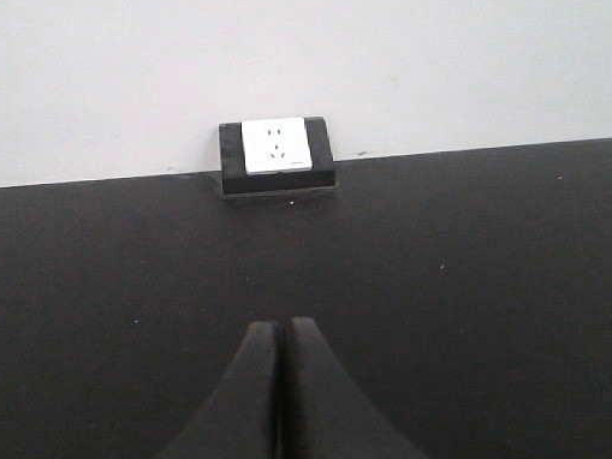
Which is nearest the camera out of the surface at (x=235, y=94) and the surface at (x=200, y=297)? Answer: The surface at (x=200, y=297).
camera-to-surface at (x=118, y=93) minus camera-to-surface at (x=190, y=285) (millimetres)? Answer: 189 millimeters.
depth of the surface at (x=208, y=76)
I need it in millimetres. Answer: 767 millimeters.
From this vantage point, how far off is the surface at (x=535, y=368) (millimetres)? Answer: 459 millimeters.
I'd like to know the distance between the surface at (x=235, y=94) and the surface at (x=535, y=368). I need it in millimetres. Answer: 509 millimeters.
The surface at (x=406, y=326) — depth (millimetres)? Answer: 508 millimeters.
how far between the surface at (x=190, y=285) and the surface at (x=406, y=326)
I need it in millimetres. Answer: 208 millimeters.
